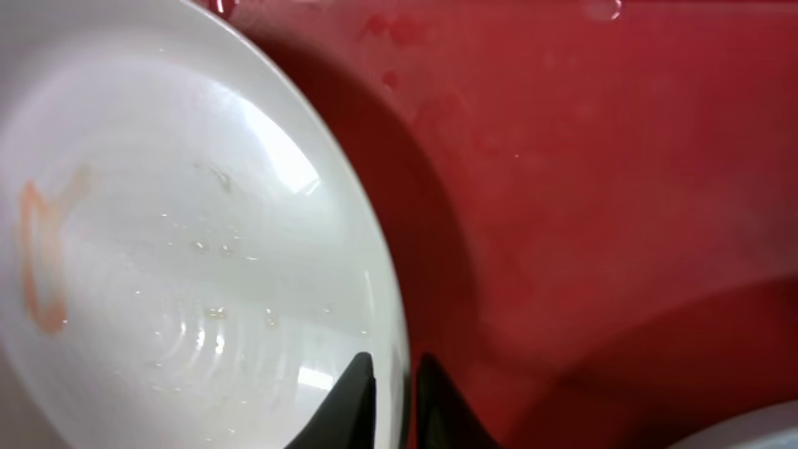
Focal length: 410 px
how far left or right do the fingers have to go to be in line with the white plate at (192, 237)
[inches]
2.3in left

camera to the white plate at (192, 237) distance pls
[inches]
4.6in

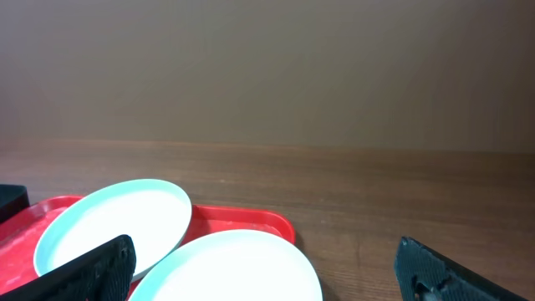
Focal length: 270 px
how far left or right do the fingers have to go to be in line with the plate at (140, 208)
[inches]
7.5in left

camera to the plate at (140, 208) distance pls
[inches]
16.0in

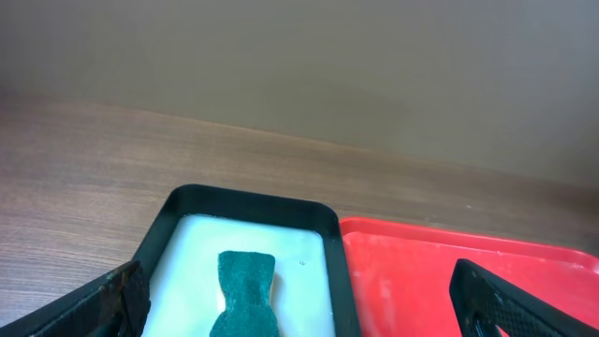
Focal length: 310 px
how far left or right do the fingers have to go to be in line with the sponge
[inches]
1.6in left

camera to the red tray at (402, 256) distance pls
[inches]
14.5in

